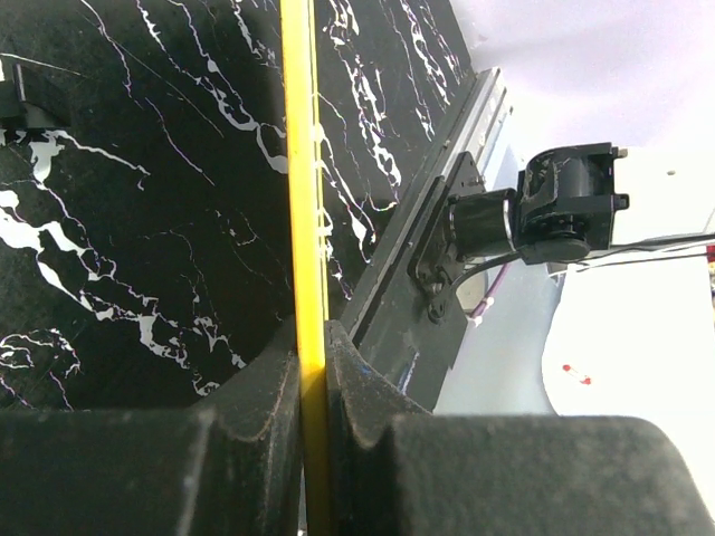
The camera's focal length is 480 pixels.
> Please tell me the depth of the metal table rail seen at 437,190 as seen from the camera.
47.7 centimeters or so.
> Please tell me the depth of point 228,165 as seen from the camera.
26.7 centimeters or so.
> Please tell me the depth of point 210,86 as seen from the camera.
26.2 centimeters or so.
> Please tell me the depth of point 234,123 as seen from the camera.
27.3 centimeters or so.
